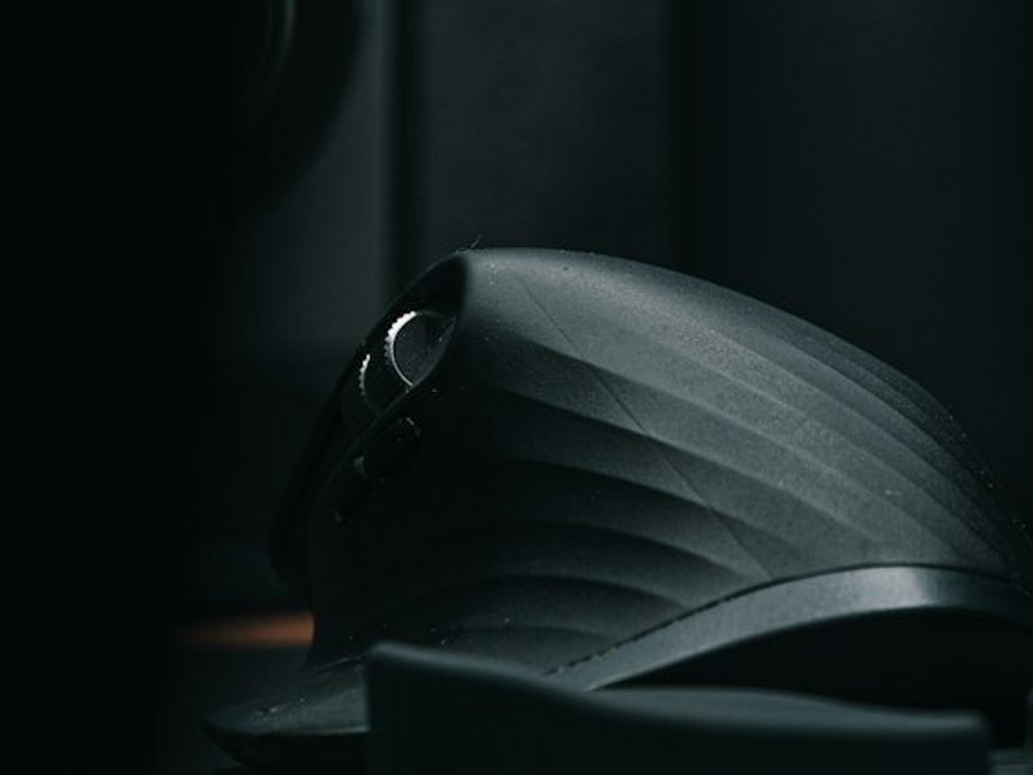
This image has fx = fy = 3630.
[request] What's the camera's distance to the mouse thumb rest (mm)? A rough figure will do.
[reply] Approx. 383mm.
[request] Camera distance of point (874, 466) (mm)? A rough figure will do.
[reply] Approx. 426mm.
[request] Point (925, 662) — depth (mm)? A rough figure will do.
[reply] Approx. 418mm.
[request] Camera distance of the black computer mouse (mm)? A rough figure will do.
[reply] Approx. 424mm.
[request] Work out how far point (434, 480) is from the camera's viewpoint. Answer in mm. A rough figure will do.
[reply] Approx. 439mm.
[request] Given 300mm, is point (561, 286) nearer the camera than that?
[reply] No.
